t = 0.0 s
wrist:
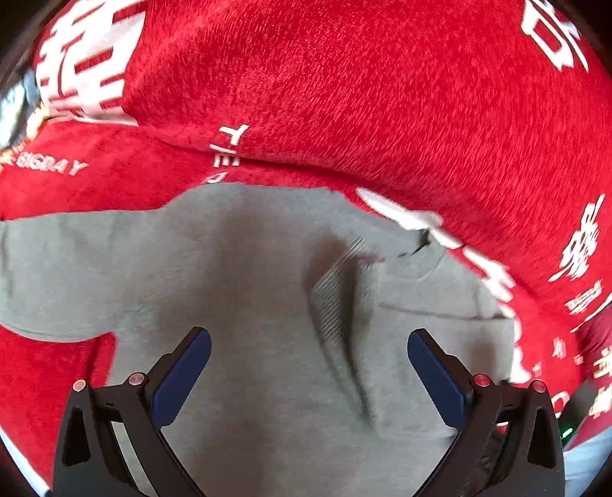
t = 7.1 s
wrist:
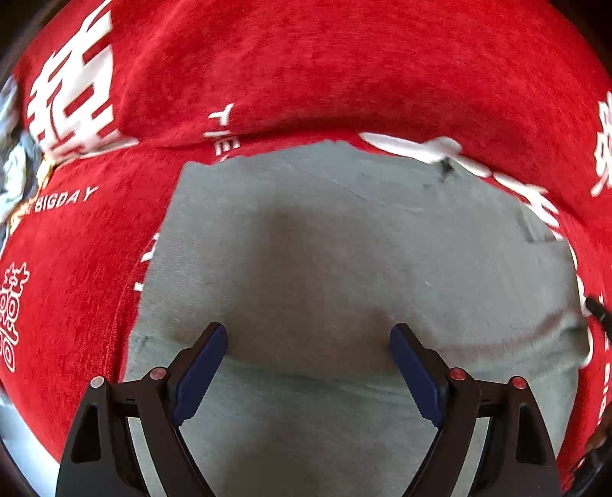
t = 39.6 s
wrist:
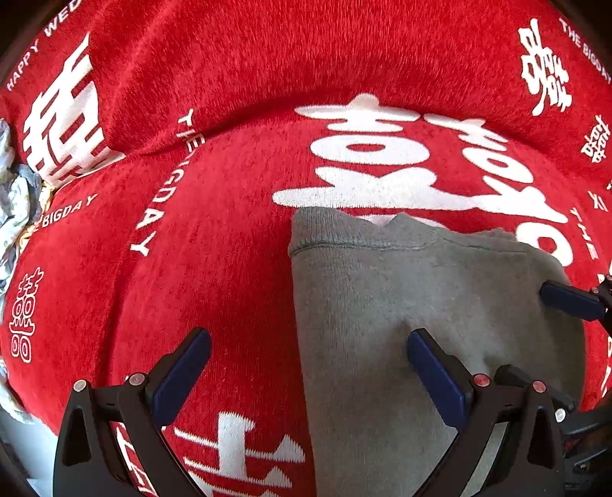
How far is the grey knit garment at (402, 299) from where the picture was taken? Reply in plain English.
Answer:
The estimated depth of the grey knit garment at (402, 299) from the camera is 4.7 in.
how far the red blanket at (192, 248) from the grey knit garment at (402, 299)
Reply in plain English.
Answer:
The distance from the red blanket at (192, 248) to the grey knit garment at (402, 299) is 7.0 in.
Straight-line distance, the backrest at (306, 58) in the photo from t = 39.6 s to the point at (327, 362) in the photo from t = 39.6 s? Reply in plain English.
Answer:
The distance from the backrest at (306, 58) in the photo from t = 39.6 s to the point at (327, 362) in the photo from t = 39.6 s is 11.3 in.
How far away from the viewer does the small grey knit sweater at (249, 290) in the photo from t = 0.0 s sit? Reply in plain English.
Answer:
From the lens, the small grey knit sweater at (249, 290) in the photo from t = 0.0 s is about 7.0 in away.
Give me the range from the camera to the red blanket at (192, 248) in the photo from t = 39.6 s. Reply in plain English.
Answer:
Looking through the camera, the red blanket at (192, 248) in the photo from t = 39.6 s is about 7.7 in away.
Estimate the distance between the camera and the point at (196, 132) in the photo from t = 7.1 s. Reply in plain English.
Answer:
The estimated depth of the point at (196, 132) in the photo from t = 7.1 s from the camera is 9.2 in.
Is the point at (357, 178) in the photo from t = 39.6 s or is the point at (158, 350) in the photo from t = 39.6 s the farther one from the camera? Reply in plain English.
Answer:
Of the point at (357, 178) in the photo from t = 39.6 s and the point at (158, 350) in the photo from t = 39.6 s, the camera is farther from the point at (357, 178) in the photo from t = 39.6 s.
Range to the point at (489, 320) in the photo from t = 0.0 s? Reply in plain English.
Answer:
The depth of the point at (489, 320) in the photo from t = 0.0 s is 9.4 in.
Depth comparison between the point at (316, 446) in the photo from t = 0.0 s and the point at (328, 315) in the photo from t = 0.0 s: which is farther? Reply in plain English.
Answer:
Measured from the camera, the farther of the point at (316, 446) in the photo from t = 0.0 s and the point at (328, 315) in the photo from t = 0.0 s is the point at (328, 315) in the photo from t = 0.0 s.
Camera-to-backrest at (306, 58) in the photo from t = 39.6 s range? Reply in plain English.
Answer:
The depth of the backrest at (306, 58) in the photo from t = 39.6 s is 7.5 in.
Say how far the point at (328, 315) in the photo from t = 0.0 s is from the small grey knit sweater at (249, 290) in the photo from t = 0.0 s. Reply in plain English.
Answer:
Measured point to point, the point at (328, 315) in the photo from t = 0.0 s and the small grey knit sweater at (249, 290) in the photo from t = 0.0 s are 2.5 in apart.
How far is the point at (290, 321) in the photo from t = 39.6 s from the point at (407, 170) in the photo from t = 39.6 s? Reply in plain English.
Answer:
From the point at (290, 321) in the photo from t = 39.6 s to the point at (407, 170) in the photo from t = 39.6 s it is 7.5 in.
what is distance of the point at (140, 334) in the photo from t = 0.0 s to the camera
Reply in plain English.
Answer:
The point at (140, 334) in the photo from t = 0.0 s has a depth from the camera of 5.5 in.
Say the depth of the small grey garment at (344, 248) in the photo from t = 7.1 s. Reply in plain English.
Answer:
The distance between the lens and the small grey garment at (344, 248) in the photo from t = 7.1 s is 7.0 in.
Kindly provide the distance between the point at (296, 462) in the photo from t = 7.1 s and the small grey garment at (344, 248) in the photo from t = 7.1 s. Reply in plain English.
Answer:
The actual distance between the point at (296, 462) in the photo from t = 7.1 s and the small grey garment at (344, 248) in the photo from t = 7.1 s is close to 6.1 in.
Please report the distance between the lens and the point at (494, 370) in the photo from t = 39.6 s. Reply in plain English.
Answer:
The camera is separated from the point at (494, 370) in the photo from t = 39.6 s by 3.7 in.
